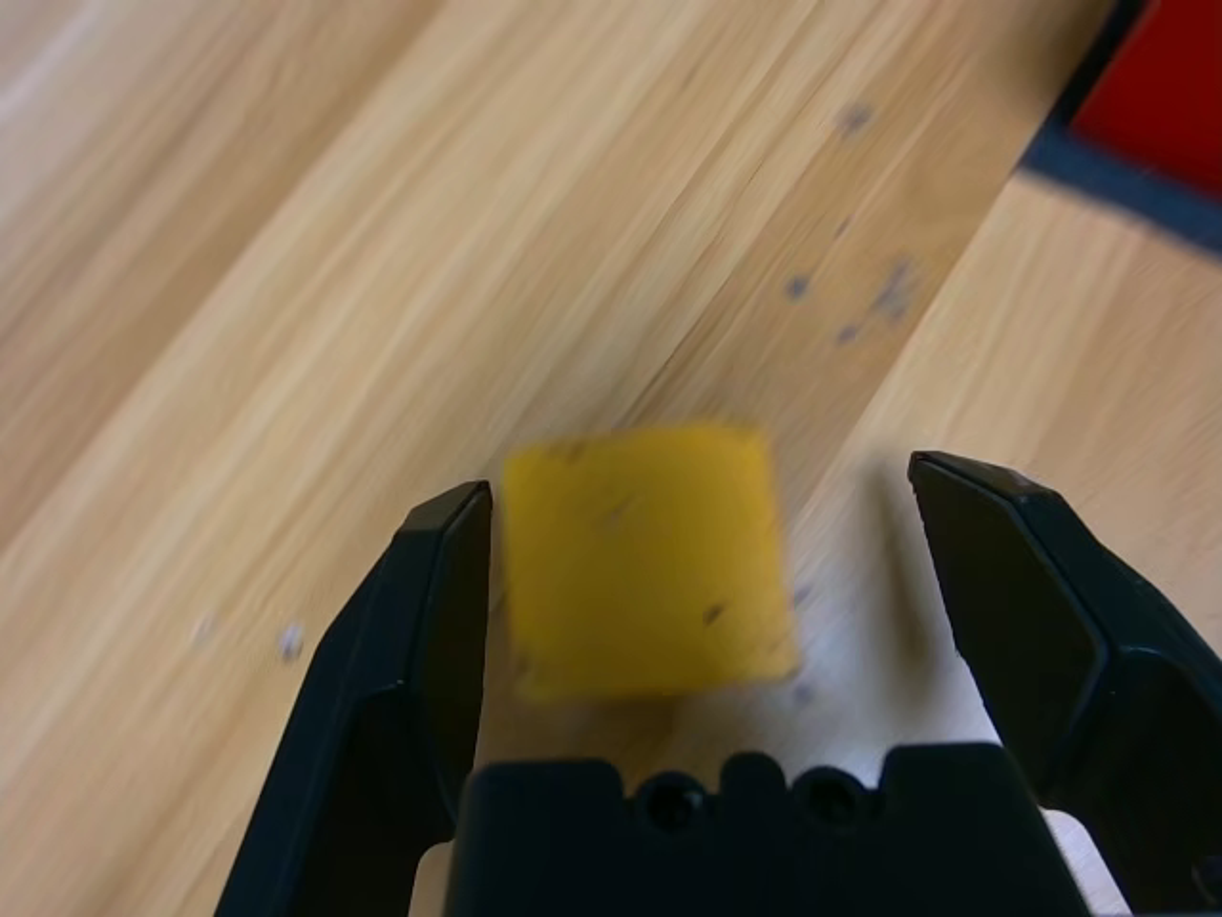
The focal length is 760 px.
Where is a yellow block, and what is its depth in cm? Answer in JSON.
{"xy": [642, 535], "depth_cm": 13.8}
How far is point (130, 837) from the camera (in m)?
0.15
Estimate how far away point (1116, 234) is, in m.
0.16
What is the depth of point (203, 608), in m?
0.16
